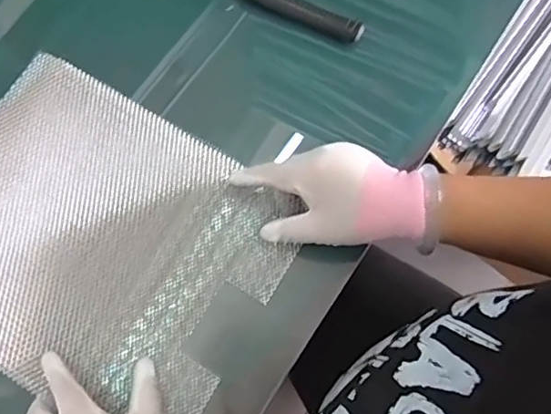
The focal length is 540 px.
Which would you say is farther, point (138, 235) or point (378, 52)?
point (378, 52)

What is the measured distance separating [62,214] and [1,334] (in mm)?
120

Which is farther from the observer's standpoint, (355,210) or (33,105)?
(33,105)

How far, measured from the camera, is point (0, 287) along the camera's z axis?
0.460 metres

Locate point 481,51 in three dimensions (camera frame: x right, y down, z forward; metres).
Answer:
(0.283, -0.218, 0.805)

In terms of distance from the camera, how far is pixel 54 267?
47.6 cm

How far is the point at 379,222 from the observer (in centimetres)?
45.8

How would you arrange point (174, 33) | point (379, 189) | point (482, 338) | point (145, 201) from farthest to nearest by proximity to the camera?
point (174, 33)
point (145, 201)
point (379, 189)
point (482, 338)

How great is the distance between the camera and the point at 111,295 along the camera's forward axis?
47.9cm

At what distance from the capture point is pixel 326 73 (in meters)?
1.001

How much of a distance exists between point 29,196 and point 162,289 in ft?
0.520

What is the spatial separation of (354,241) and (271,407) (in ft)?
1.200

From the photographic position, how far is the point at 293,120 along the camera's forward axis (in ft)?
3.837

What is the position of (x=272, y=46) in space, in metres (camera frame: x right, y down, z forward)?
(-0.010, -0.298, 1.011)

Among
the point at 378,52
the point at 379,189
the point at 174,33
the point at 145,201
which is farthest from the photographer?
the point at 174,33

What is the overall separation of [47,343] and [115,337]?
0.192 feet

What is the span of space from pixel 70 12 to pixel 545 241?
0.894 metres

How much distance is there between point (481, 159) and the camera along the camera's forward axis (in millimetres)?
755

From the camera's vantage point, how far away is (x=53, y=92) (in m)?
0.519

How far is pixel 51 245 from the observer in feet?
1.577

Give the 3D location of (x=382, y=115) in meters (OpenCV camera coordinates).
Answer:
(0.190, -0.168, 1.023)

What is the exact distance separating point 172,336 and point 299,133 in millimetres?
784

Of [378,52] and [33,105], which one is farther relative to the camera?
[378,52]
